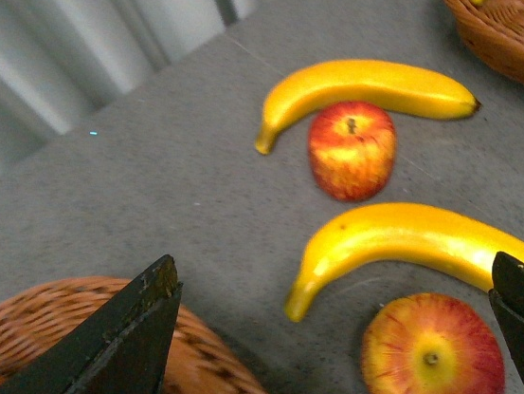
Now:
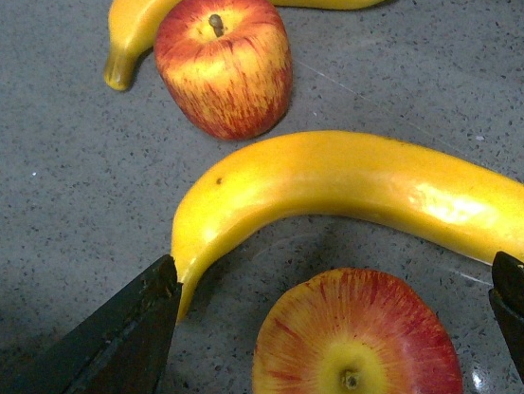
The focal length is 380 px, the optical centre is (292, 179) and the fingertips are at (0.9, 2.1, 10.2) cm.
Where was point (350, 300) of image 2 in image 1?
[436, 309]
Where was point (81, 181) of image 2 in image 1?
[230, 214]
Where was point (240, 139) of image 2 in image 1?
[351, 200]
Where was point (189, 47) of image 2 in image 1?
[333, 138]
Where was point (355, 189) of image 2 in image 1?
[437, 246]
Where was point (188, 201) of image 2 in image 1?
[318, 237]
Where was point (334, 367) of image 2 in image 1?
[423, 348]
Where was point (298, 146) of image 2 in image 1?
[399, 211]
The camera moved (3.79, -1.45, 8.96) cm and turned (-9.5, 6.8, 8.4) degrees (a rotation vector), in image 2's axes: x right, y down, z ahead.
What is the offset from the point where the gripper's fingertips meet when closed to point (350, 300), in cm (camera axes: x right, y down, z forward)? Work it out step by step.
Same point in image 1: (436, 309)
Lens distortion: small
Without the rotation = (436, 309) rotated by (9.5, -6.8, -8.4) degrees = (394, 221)
Disparity in y = 221 - 300 = -79 px
Pixels from centre = 221 - 179 = 42 px
Depth = (focal length * move down - pixels from centre * move ahead) / disparity = (380 * (-1.45) - 42 * 8.96) / (-79) = (-551 - 376.32) / (-79) = -927.32 / (-79) = 11.7 cm
Right of the camera = (x - centre x) * depth / focal length = (350 - 292) * 11.7 / 380 = 1.8 cm
Down from the camera = (y - centre y) * depth / focal length = (300 - 179) * 11.7 / 380 = 3.7 cm
From the fingertips = (right, down, depth) - fingertips = (1.8, 3.7, 11.7) - (0.9, 2.1, 10.2) = (0.9, 1.6, 1.5) cm
Would the fingertips close on that exact spot? no
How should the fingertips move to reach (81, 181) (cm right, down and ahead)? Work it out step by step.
Same point in image 1: (230, 214)
Lens distortion: small
Without the rotation = (230, 214) rotated by (9.5, -6.8, -8.4) degrees = (184, 163)
Disparity in x = 184 - 81 = 103 px
Pixels from centre = 184 - 292 = -108 px
Depth = (focal length * move right - pixels from centre * move ahead) / disparity = (380 * 3.79 - (-108) * 8.96) / 103 = (1440.2 - (-967.68)) / 103 = 2407.88 / 103 = 23.4 cm
Right of the camera ≈ -13.2 cm
Down from the camera ≈ 0.2 cm
From the fingertips = (right, down, depth) - fingertips = (-13.2, 0.2, 23.4) - (0.9, 2.1, 10.2) = (-14.1, -1.9, 13.2) cm
Would the fingertips close on that exact spot? no
